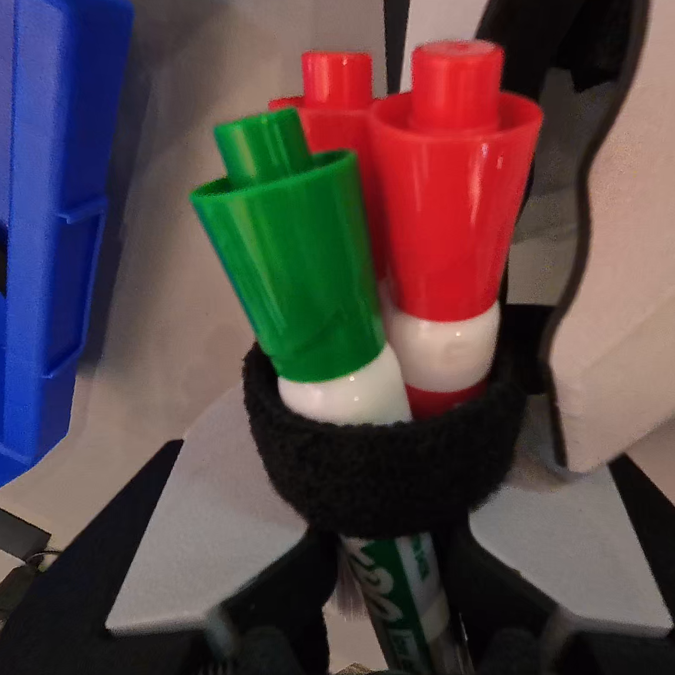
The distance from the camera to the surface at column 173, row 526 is eight centimetres.
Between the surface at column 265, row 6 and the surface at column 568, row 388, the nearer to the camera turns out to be the surface at column 568, row 388.
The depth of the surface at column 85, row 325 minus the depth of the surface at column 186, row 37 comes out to four centimetres.
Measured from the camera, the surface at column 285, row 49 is seventeen centimetres away.
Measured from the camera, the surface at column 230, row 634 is six centimetres away.
